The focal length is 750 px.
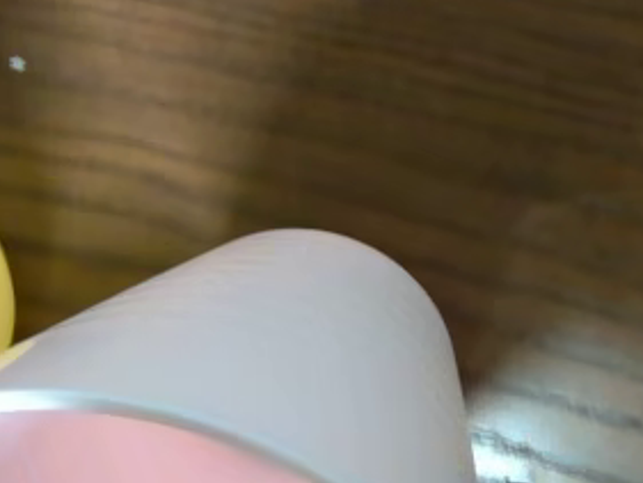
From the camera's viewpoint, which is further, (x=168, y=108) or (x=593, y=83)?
(x=168, y=108)

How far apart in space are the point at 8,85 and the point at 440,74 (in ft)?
0.313

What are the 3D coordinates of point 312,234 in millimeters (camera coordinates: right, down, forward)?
(-1, -1, 152)

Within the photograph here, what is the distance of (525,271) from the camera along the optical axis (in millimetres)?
141

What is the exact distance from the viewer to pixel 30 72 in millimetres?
174

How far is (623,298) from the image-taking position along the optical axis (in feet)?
0.441

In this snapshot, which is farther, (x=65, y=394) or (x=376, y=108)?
(x=376, y=108)

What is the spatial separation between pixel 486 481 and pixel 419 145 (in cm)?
7.0

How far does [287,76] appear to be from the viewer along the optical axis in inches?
6.03

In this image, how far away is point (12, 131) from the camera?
0.581 ft

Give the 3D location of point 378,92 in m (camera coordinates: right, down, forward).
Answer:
(0.012, -0.029, 0.147)

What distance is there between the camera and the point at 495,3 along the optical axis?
137 millimetres

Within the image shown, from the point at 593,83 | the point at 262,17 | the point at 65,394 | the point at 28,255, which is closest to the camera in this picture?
the point at 65,394

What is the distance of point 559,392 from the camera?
0.141m

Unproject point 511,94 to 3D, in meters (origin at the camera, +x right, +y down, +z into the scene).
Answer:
(0.036, -0.028, 0.138)

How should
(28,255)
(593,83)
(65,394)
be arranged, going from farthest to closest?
(28,255)
(593,83)
(65,394)

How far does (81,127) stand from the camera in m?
0.171

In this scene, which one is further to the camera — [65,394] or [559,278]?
[559,278]

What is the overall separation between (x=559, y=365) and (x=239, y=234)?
0.071 m

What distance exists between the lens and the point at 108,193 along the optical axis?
171 millimetres

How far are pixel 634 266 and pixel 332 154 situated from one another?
6.3cm

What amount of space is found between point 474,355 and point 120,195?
83mm

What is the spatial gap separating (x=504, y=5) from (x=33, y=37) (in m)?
0.101
